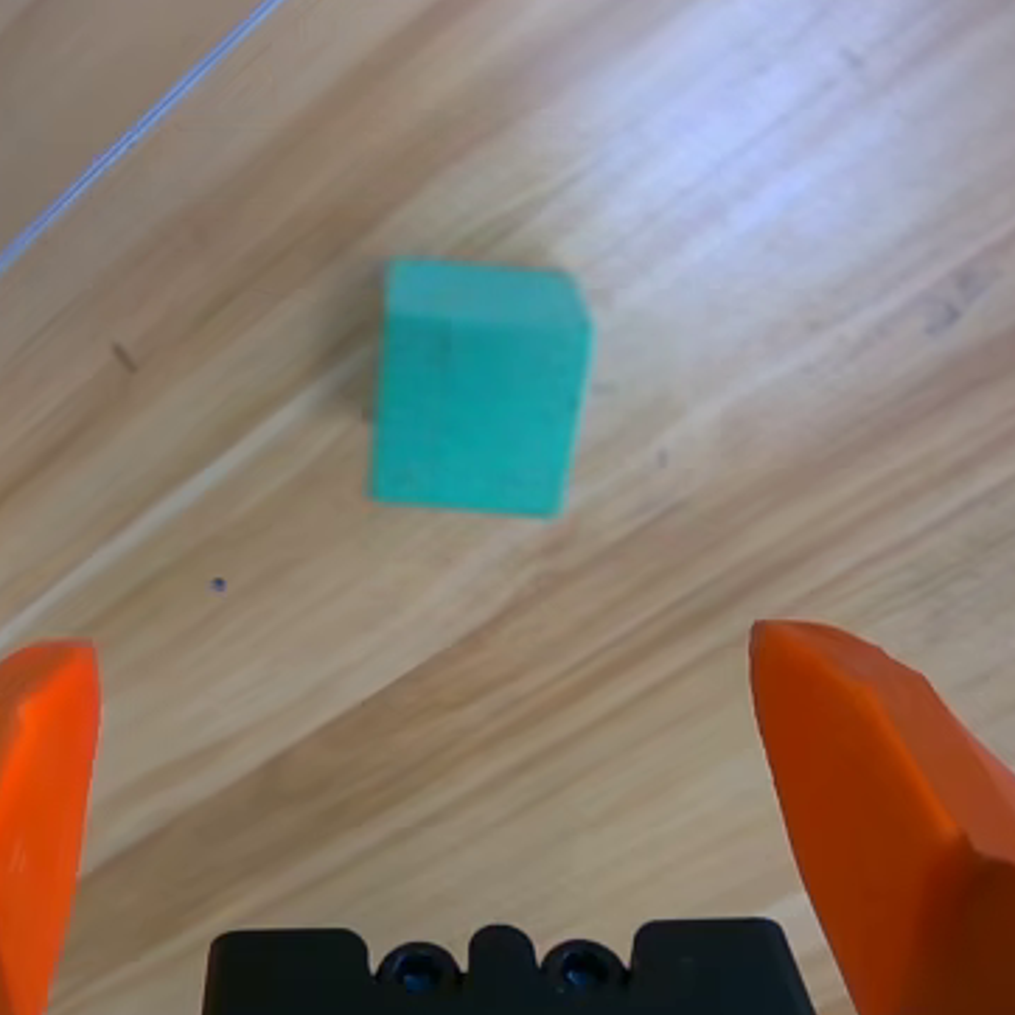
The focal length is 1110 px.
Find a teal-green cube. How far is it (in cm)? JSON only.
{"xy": [489, 343], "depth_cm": 21.0}
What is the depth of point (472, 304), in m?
0.22
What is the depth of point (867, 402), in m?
0.26
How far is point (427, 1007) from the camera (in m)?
0.07
